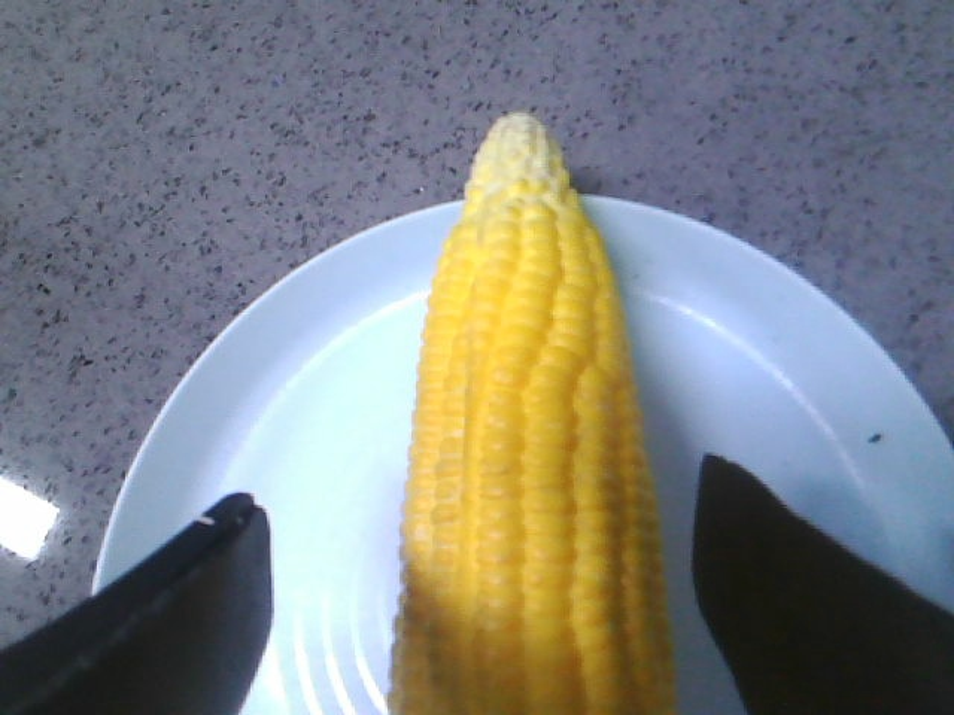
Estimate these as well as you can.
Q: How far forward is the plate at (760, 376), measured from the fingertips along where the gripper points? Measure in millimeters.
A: 56
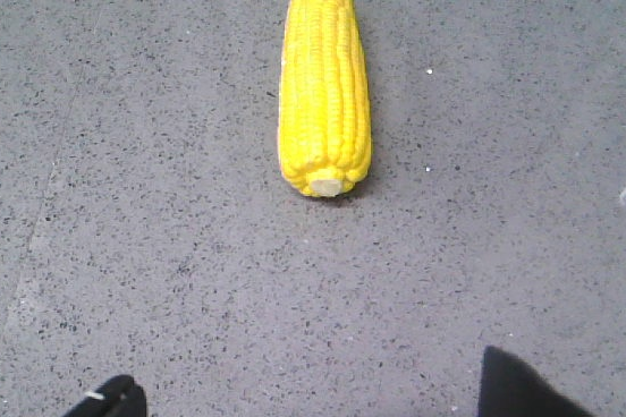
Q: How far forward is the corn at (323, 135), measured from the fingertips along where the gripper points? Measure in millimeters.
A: 197
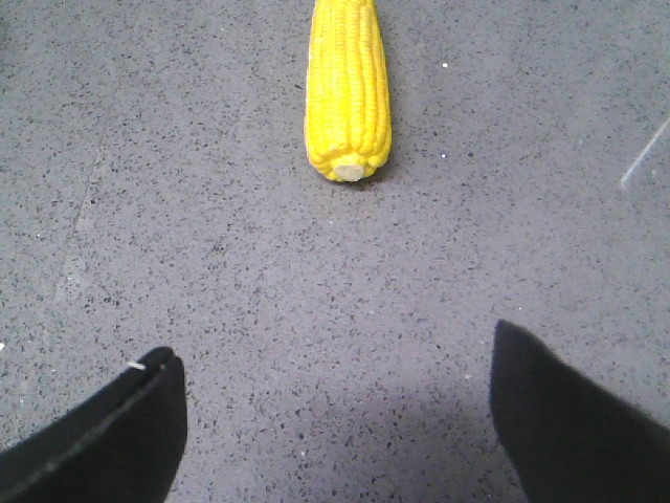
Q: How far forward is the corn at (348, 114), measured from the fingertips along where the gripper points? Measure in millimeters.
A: 202
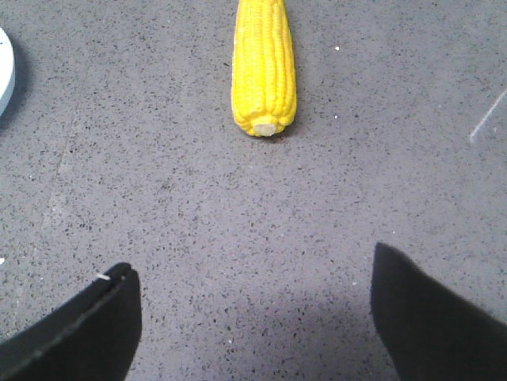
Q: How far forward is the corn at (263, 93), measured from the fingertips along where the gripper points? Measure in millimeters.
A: 198
